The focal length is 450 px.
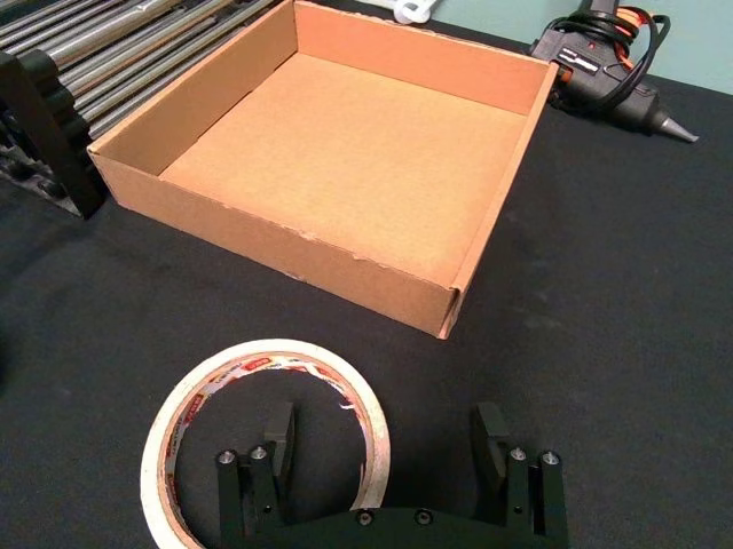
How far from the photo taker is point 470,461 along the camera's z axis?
178 mm

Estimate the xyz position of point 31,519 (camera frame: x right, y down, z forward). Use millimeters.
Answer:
(-123, 87, 164)

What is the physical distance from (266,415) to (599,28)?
31.0 centimetres

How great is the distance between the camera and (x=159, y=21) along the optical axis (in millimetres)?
256

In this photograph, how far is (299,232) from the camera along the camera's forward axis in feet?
0.658

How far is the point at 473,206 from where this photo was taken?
0.857ft

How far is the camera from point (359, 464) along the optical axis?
0.177 m

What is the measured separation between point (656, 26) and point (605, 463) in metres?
0.275

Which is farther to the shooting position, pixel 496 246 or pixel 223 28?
pixel 223 28

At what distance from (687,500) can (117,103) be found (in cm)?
32.5

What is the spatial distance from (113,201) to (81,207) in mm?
19

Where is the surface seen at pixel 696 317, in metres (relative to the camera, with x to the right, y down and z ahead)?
(0.161, 0.018, 0.220)

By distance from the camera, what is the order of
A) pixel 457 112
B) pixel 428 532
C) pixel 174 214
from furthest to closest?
pixel 457 112, pixel 174 214, pixel 428 532

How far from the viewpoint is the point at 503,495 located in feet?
0.480

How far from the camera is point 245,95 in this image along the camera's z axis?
321mm

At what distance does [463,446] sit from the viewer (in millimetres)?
182

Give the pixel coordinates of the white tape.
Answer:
[173,424]

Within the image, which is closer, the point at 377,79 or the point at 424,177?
the point at 424,177
